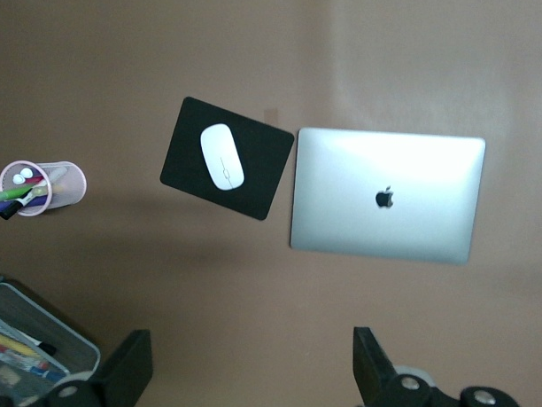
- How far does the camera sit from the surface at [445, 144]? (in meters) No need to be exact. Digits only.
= 0.55
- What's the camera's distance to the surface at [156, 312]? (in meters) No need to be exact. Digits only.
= 0.66
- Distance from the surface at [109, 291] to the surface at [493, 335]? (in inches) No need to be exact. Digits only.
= 28
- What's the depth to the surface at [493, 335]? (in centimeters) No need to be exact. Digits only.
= 59
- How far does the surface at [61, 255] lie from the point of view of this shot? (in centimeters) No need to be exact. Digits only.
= 67
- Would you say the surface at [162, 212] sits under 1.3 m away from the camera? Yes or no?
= yes
